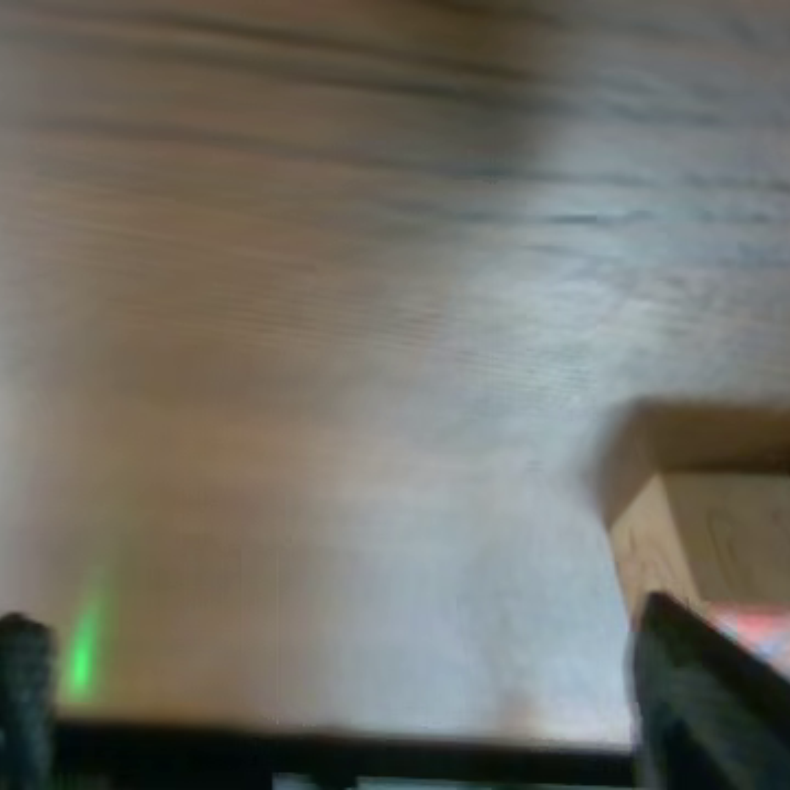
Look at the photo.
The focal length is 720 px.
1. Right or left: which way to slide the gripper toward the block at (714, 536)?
right
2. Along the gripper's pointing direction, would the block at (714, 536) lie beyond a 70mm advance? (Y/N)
N
